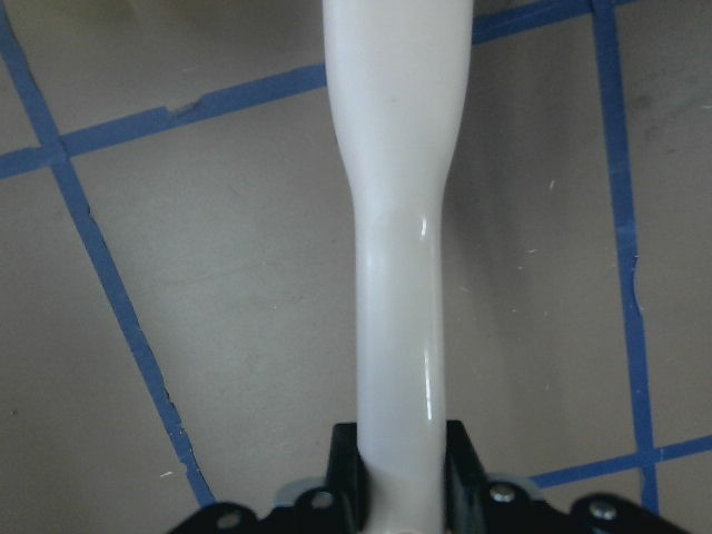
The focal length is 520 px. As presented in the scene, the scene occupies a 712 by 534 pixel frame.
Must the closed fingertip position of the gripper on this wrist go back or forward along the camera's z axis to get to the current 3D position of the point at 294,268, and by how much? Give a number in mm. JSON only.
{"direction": "forward", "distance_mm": 87}

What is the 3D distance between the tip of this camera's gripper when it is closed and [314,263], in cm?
11.0

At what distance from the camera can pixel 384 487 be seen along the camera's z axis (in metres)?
0.14

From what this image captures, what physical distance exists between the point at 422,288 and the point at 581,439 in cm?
20.1

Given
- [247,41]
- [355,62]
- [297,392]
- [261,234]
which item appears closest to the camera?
[355,62]

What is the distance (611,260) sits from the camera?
0.820ft

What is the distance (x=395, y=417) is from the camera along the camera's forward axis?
5.32 inches

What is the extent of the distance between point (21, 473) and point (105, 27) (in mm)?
238

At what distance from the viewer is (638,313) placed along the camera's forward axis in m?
0.26

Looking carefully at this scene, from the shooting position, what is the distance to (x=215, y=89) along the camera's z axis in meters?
0.22

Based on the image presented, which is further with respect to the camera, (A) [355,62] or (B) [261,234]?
(B) [261,234]

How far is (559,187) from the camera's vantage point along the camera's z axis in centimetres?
23.8

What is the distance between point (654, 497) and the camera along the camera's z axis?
298 mm

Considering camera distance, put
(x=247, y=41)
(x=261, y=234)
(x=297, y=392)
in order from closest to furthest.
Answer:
(x=247, y=41)
(x=261, y=234)
(x=297, y=392)

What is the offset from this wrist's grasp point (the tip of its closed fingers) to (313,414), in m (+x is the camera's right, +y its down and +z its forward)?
(-0.036, 0.019, 0.114)

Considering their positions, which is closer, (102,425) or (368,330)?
(368,330)

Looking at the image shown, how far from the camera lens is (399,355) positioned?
136 millimetres

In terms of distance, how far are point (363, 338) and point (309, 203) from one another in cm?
11.2

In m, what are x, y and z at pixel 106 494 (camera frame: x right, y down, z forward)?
(-0.141, 0.126, 0.288)

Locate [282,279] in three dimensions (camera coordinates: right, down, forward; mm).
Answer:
(-36, 5, 249)

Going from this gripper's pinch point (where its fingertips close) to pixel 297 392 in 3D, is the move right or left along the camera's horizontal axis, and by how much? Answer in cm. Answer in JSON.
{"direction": "left", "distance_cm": 4.3}

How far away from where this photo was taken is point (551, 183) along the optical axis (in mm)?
237

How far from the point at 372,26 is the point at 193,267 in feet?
0.51

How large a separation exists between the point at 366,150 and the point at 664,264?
18.9 centimetres

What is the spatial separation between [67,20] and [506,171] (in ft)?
0.65

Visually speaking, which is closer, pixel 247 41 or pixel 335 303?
pixel 247 41

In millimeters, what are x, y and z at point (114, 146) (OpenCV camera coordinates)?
(-107, -54, 227)
